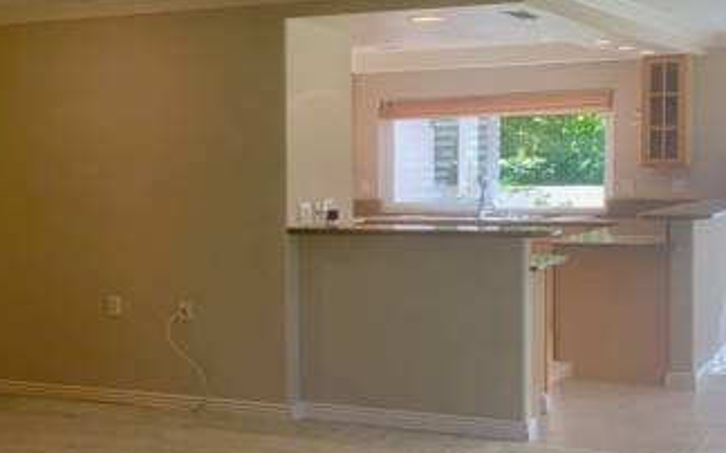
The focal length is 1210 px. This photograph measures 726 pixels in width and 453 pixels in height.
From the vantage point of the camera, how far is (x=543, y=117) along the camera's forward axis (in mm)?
10851

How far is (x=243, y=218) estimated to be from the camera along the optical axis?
6.51m

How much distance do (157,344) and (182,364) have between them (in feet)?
0.61

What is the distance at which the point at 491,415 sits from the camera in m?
6.17

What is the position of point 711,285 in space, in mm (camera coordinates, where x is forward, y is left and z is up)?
(8242, -2207, -388)

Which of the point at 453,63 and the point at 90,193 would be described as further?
the point at 453,63

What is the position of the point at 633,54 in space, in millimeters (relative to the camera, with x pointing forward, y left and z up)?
(10132, -2108, 1361)

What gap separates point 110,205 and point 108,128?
0.43 metres

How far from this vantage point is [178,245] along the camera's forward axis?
6.66m

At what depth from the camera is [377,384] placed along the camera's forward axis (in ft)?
21.1

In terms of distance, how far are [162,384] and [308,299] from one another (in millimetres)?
987

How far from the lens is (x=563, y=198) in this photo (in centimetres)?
1083

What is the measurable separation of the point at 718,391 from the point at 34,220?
4158 millimetres

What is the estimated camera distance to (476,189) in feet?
35.9

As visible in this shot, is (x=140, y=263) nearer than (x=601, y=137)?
Yes

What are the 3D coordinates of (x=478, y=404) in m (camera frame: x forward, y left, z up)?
(6.20, -0.56, -0.89)

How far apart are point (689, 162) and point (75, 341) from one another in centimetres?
554

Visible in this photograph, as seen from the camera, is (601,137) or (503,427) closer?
(503,427)

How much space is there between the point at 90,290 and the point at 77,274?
0.41ft

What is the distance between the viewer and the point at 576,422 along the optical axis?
21.6ft

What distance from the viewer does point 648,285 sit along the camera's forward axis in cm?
778
